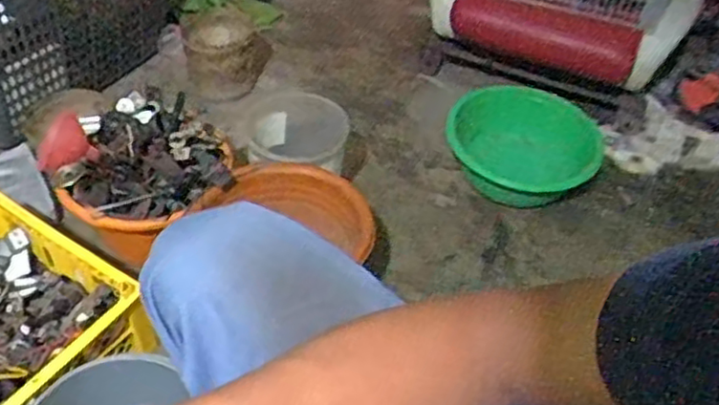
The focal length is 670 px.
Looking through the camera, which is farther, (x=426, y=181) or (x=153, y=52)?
(x=153, y=52)

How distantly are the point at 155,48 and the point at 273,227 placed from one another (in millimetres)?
1041

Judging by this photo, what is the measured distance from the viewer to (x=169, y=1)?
4.716ft

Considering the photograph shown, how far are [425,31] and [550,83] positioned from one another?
0.299m

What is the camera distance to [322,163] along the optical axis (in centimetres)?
104.2

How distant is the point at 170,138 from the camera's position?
0.939m

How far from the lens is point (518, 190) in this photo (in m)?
1.156

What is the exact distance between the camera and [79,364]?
85.9 centimetres

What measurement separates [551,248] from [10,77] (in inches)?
38.17

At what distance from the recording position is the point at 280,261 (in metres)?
0.495

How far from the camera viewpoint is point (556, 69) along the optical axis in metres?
1.390

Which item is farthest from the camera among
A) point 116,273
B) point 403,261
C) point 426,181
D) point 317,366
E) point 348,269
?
point 426,181

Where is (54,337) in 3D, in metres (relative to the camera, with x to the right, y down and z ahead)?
(-0.407, 0.181, 0.901)

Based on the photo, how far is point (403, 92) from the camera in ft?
4.855

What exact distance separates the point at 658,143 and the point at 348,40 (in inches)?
27.69

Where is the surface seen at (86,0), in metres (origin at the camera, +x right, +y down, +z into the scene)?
(-0.490, -0.363, 1.211)

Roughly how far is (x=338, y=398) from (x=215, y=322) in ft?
0.361

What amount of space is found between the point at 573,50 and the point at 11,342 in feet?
3.703

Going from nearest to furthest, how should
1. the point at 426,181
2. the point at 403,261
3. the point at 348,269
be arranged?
the point at 348,269, the point at 403,261, the point at 426,181

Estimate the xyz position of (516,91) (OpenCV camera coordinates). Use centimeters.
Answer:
(30.5, -21.6, 130.7)

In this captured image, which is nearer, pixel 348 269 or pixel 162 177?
pixel 348 269

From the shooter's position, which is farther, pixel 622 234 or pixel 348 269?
pixel 622 234

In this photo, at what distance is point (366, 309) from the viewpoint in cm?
49.5
